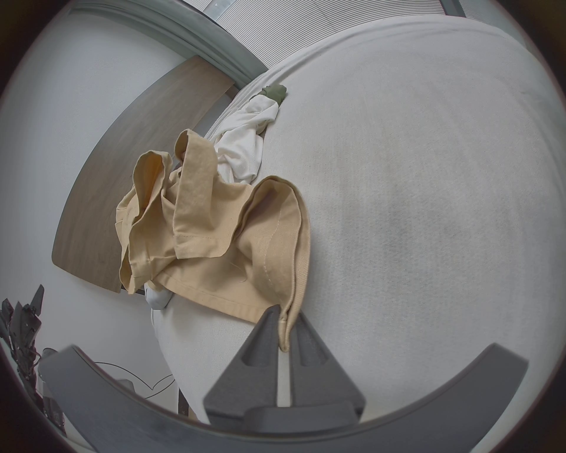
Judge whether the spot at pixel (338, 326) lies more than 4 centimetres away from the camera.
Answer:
yes
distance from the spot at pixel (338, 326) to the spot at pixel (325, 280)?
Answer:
About 2.9 centimetres.
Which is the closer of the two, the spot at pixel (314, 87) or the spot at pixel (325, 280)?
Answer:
The spot at pixel (325, 280), I think.
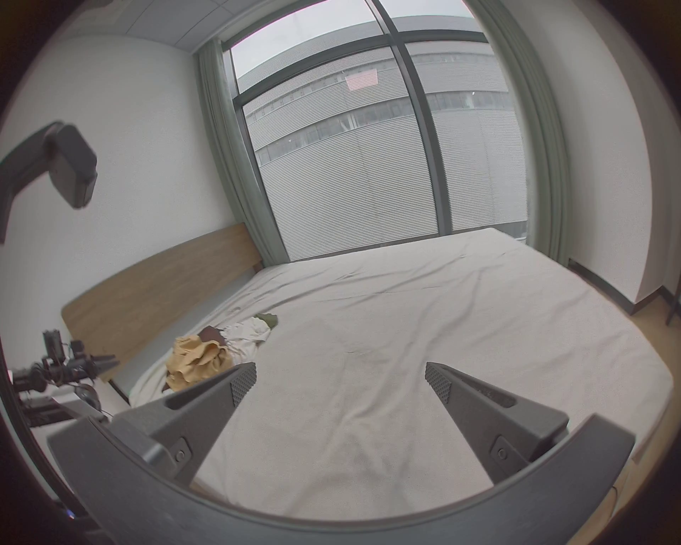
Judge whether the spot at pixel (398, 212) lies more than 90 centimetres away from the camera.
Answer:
yes
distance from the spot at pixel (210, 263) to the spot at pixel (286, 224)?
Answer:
About 72.8 centimetres.
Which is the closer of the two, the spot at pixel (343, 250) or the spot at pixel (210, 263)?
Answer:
The spot at pixel (210, 263), I think.
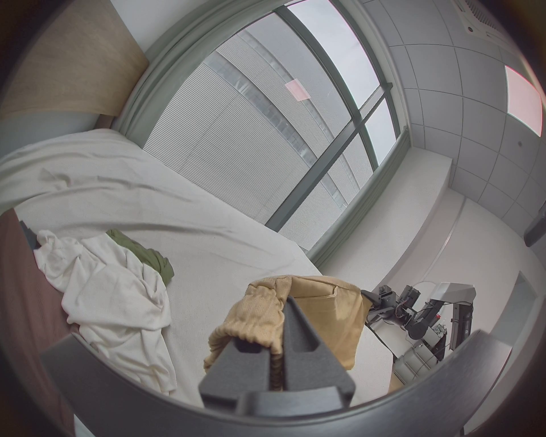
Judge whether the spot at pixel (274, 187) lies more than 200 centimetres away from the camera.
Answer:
no
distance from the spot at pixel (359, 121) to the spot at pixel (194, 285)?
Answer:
About 200.4 centimetres.
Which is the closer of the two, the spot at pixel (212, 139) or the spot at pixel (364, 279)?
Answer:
The spot at pixel (212, 139), I think.
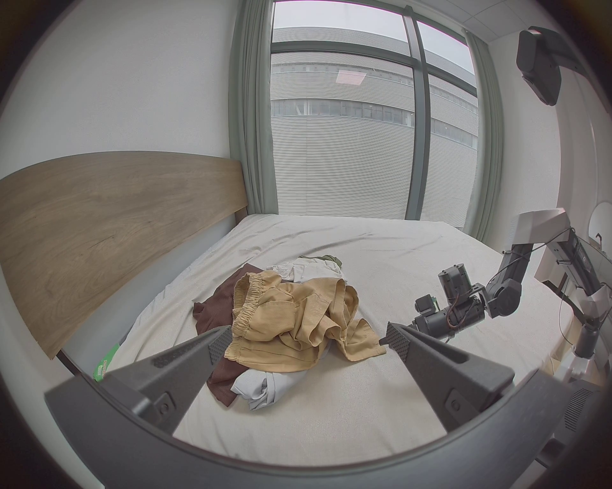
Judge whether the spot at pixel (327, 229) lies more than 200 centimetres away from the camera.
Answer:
no
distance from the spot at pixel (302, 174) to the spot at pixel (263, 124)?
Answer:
About 54.2 centimetres.
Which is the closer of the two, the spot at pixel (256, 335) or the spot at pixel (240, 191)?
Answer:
The spot at pixel (256, 335), I think.
